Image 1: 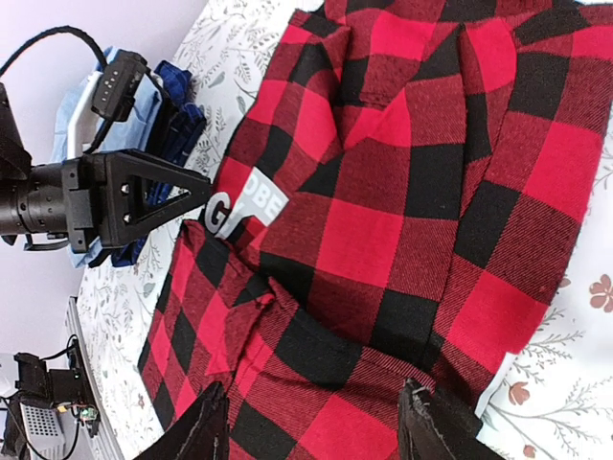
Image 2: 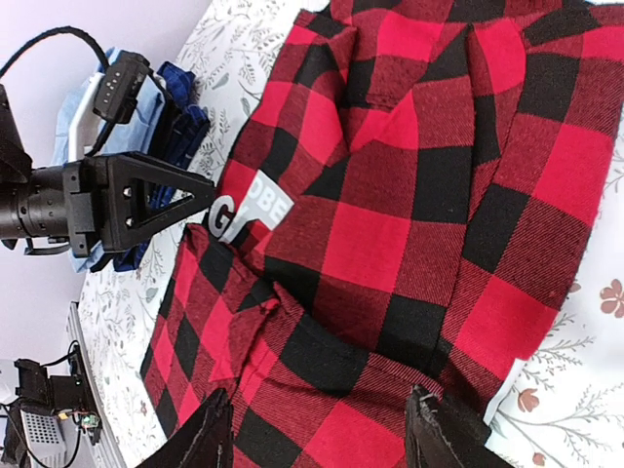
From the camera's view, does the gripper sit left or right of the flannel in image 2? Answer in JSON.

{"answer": "left"}

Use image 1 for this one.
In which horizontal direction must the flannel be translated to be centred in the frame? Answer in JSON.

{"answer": "left"}

